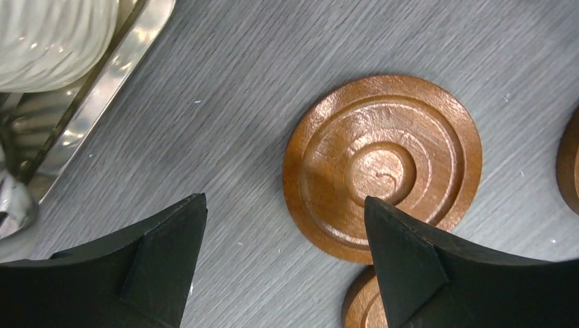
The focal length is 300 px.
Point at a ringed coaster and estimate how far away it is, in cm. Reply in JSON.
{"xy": [384, 143], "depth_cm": 15.9}
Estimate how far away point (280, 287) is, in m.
0.192
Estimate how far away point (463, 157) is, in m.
0.157
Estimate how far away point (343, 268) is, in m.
0.188
